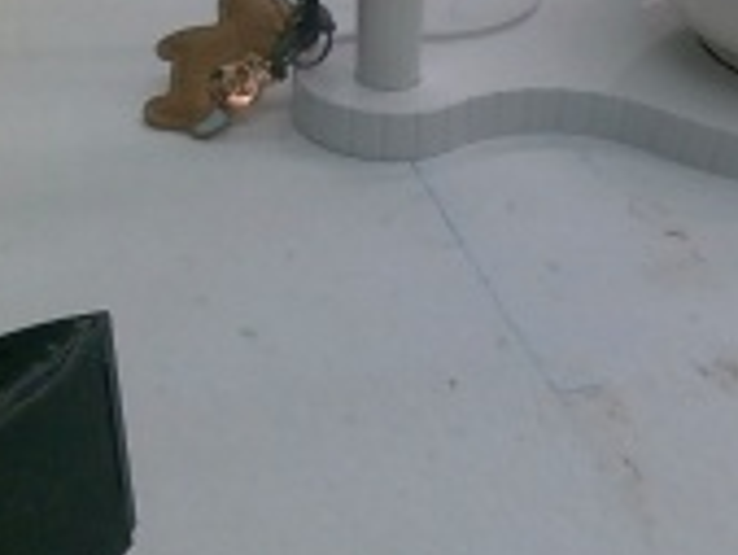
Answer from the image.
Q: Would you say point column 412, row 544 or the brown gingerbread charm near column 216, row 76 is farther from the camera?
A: The brown gingerbread charm near column 216, row 76 sits farther back.
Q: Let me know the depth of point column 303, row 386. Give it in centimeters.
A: Close to 21.3 cm.
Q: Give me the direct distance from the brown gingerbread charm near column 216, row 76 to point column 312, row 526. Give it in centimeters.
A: That's roughly 16.0 cm.
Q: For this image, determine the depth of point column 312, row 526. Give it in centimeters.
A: Depth: 18.3 cm.
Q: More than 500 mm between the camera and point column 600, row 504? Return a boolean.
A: False
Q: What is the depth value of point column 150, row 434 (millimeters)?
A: About 201 mm from the camera.
